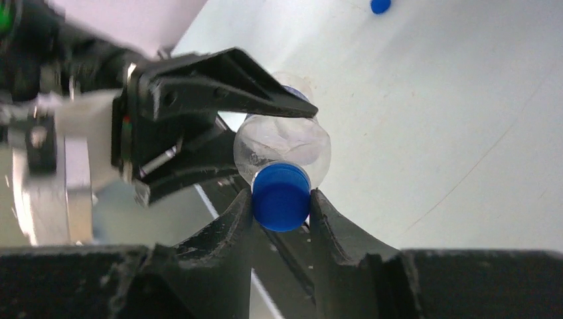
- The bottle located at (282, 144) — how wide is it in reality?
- 5.8 centimetres
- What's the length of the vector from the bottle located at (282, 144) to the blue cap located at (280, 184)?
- 5.5 centimetres
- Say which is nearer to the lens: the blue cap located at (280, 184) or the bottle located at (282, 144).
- The blue cap
